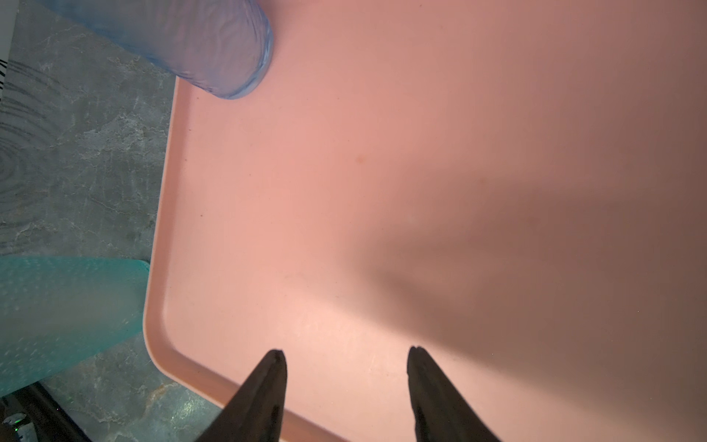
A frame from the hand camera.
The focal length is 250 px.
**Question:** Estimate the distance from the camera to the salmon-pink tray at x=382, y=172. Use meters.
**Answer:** 0.145 m.

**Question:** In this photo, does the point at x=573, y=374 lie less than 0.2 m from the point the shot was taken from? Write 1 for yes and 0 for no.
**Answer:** 1

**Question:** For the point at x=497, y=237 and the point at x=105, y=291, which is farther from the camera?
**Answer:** The point at x=105, y=291.

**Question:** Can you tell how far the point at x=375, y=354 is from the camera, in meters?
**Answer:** 0.143 m.

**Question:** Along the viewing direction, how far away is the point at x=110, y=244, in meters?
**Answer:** 0.239 m.

